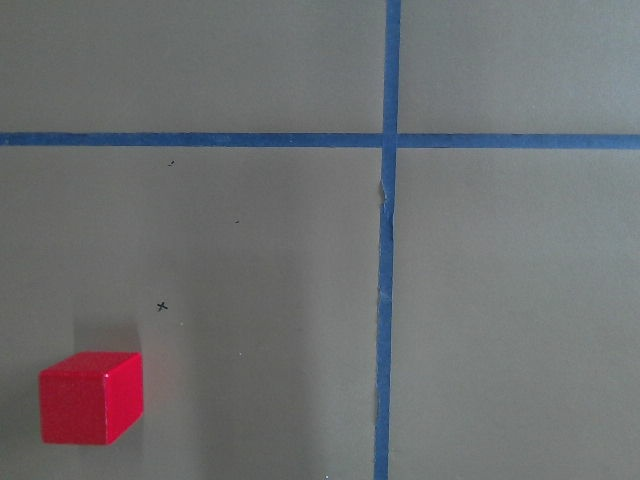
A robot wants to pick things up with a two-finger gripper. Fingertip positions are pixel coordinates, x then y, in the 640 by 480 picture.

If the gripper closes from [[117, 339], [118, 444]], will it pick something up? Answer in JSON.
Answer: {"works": true}

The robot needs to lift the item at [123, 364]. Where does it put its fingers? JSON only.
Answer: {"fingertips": [[90, 448], [101, 332]]}

